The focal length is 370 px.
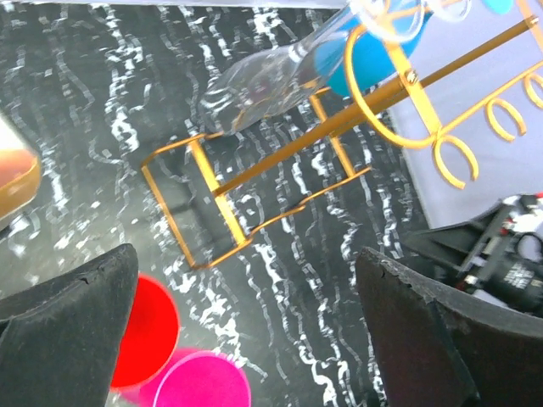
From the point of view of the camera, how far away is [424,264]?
498mm

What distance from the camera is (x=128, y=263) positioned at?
13.0cm

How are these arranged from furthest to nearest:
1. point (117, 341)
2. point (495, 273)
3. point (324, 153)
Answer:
point (324, 153) → point (495, 273) → point (117, 341)

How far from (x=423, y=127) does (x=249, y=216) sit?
0.445 meters

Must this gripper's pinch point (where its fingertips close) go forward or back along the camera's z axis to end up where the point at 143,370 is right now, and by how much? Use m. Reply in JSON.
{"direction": "forward", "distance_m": 0.127}

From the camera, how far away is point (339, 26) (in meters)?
0.253

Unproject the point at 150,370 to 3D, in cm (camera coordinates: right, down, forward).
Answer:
(-9.2, 12.7, 27.3)

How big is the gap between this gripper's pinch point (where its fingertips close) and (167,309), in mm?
173

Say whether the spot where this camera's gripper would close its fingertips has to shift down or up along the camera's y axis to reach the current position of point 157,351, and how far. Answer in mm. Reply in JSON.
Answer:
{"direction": "down", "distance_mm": 100}

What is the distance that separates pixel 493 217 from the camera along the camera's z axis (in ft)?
1.423

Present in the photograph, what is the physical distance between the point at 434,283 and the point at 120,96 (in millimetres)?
459

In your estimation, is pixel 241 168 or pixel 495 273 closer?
pixel 495 273

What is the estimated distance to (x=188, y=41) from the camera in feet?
1.750

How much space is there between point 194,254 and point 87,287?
1.260 feet

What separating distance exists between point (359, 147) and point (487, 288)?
0.343 m

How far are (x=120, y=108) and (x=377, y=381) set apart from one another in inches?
22.56

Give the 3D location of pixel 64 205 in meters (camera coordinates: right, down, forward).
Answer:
(-0.233, 0.002, 0.400)

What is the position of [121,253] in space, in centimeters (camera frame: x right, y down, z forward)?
(-5.2, 1.8, 12.5)

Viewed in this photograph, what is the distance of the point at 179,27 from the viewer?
1.736ft

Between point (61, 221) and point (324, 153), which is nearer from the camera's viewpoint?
point (61, 221)

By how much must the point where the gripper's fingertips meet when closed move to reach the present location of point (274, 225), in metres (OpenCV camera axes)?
(0.014, 0.015, 0.405)

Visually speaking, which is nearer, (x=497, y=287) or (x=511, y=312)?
(x=511, y=312)

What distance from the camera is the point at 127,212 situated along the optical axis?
43.7 centimetres

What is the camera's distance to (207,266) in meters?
0.476

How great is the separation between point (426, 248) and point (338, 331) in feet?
0.724

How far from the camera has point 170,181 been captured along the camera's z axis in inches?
18.70

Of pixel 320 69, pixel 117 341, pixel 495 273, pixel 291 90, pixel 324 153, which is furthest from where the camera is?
pixel 324 153
